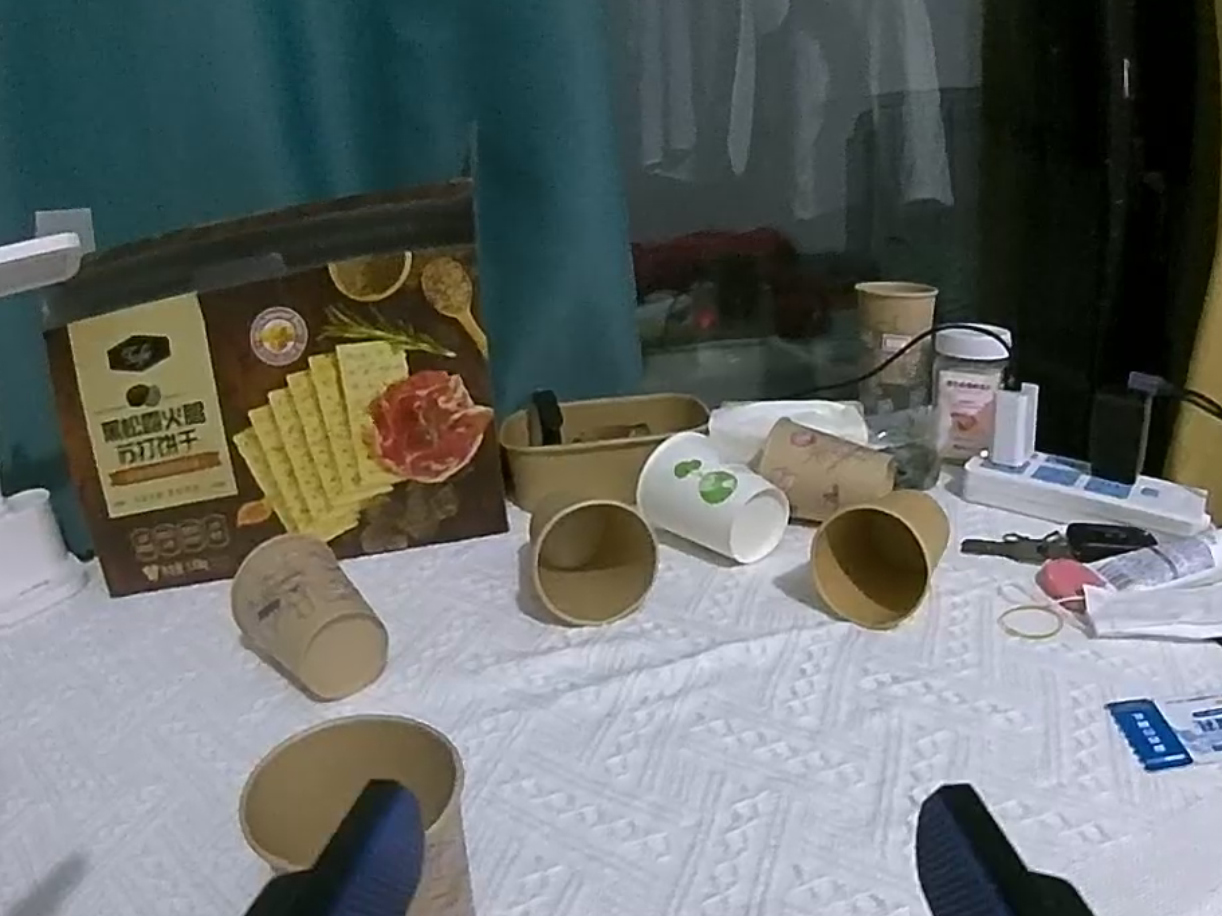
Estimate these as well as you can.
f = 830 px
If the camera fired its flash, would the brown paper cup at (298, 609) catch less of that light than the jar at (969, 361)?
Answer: no
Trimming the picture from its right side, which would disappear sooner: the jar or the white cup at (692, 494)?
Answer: the jar
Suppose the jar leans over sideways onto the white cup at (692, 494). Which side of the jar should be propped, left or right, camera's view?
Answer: left
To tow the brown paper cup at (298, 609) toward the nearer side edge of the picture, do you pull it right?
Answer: no
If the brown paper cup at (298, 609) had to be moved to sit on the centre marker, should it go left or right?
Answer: right
